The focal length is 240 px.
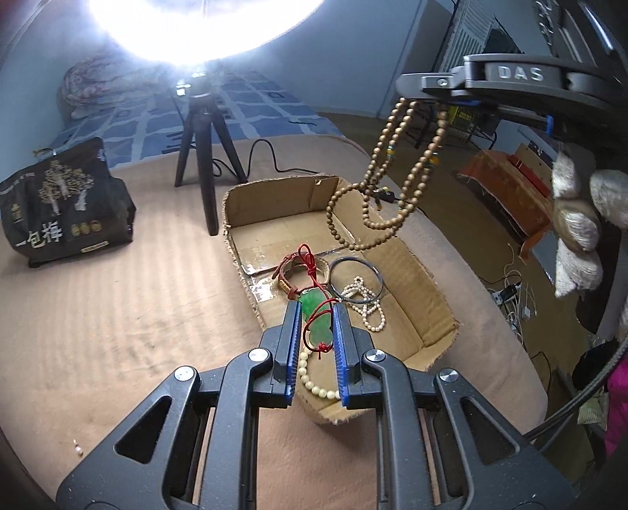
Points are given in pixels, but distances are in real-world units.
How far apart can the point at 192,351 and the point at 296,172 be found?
341 millimetres

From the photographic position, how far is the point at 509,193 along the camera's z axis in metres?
1.116

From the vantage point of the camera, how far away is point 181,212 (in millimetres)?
310

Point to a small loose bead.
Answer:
[78,446]

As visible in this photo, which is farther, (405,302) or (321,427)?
(405,302)

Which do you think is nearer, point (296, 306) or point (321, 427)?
point (296, 306)

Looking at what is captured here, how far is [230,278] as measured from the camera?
26.2 centimetres

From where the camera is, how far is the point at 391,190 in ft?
1.527

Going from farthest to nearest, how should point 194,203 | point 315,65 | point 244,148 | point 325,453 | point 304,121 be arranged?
1. point 315,65
2. point 304,121
3. point 244,148
4. point 194,203
5. point 325,453

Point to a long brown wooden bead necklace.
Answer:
(392,176)

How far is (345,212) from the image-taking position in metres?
0.338

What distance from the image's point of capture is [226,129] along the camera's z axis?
0.281m

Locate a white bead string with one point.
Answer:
(367, 310)

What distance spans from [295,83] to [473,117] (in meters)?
1.648

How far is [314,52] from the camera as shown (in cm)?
123.5

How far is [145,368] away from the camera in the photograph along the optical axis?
17.1 centimetres

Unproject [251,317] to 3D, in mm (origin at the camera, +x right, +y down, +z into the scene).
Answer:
(-66, 72, 238)

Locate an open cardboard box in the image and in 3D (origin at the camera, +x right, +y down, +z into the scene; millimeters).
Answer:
(408, 282), at (109, 41, 266)

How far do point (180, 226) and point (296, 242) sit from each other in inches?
6.41

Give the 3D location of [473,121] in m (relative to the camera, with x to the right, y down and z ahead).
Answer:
(1.506, -1.202, 1.704)

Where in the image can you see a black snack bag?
[66,204]

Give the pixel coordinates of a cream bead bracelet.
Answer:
(306, 378)

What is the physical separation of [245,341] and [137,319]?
0.405 ft
